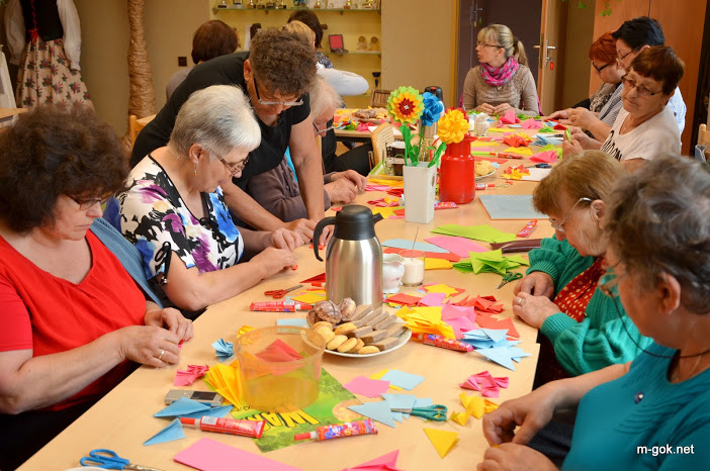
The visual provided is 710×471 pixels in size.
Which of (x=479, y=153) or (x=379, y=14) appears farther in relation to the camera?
(x=379, y=14)

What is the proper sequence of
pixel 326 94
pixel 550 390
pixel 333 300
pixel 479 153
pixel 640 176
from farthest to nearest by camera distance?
pixel 479 153, pixel 326 94, pixel 333 300, pixel 550 390, pixel 640 176

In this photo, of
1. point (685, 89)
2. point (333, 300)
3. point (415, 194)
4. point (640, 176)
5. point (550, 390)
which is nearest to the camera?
point (640, 176)

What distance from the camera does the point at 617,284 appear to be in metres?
1.00

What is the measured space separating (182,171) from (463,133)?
3.71 feet

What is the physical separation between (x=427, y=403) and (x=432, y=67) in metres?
6.49

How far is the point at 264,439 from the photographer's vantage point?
1.28 metres

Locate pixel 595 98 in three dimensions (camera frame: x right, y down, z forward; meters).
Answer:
(1.87, -1.07, 5.19)

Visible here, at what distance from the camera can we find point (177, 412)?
134 cm

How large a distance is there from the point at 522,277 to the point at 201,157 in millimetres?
1072

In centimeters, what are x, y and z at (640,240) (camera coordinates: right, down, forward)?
(39, 1, 91)

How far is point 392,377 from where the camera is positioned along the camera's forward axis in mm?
1497

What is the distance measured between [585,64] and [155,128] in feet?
22.8

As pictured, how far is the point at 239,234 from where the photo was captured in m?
2.42

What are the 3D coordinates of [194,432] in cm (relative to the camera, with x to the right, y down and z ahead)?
(-31, 39, 131)

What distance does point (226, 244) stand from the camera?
7.61 ft

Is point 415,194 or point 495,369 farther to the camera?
point 415,194

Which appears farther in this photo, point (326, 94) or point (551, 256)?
point (326, 94)

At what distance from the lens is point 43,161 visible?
156 centimetres

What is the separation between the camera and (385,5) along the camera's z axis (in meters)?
7.25

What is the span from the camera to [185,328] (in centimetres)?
170

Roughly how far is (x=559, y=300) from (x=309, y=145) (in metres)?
1.50

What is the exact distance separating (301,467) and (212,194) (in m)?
1.33
